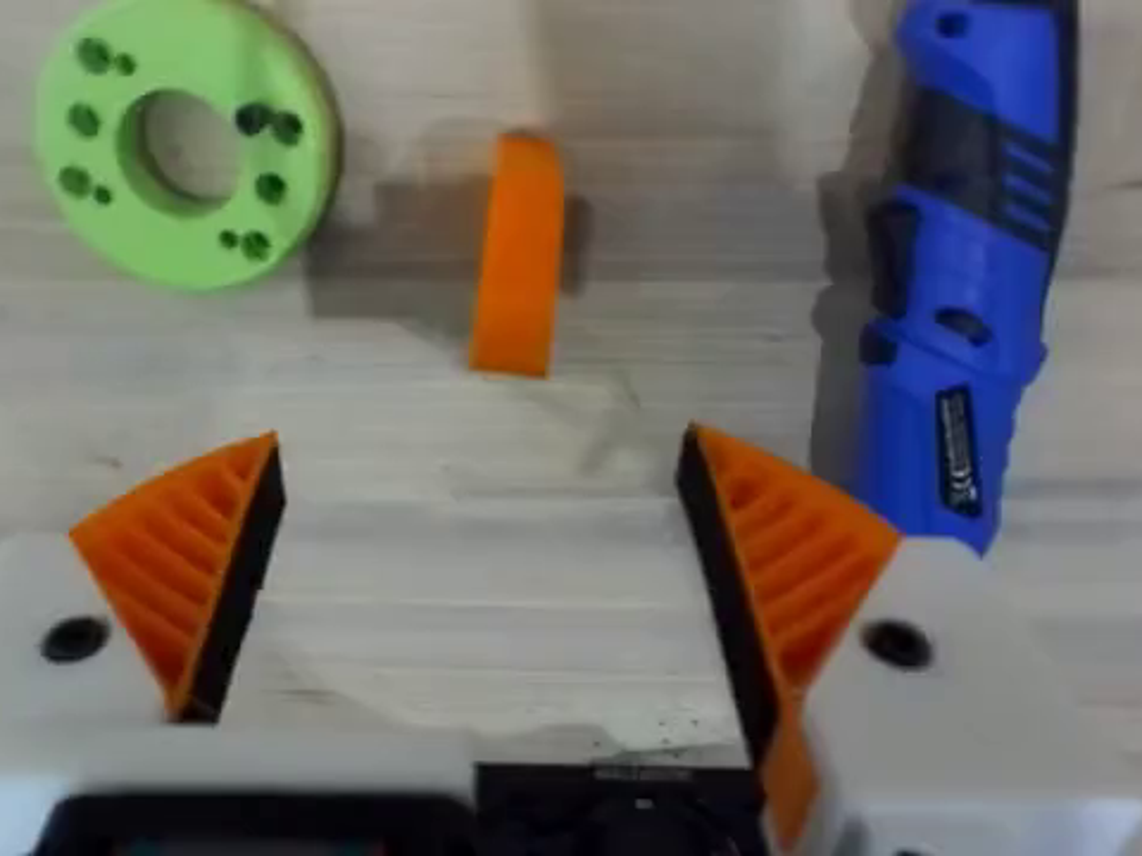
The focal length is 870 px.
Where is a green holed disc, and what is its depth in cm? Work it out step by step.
Position in the image: (146, 48)
Opposite edges: (36, 145), (336, 145)
Size in pixels = 336 − 36 = 300 px
Physical size ≈ 9.1 cm
Distance from the camera = focal length × physical size / size in pixels = 870 × 9.1 / 300 = 26.4 cm
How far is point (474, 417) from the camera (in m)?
0.324
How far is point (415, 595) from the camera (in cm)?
36.8
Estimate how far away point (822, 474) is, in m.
0.329
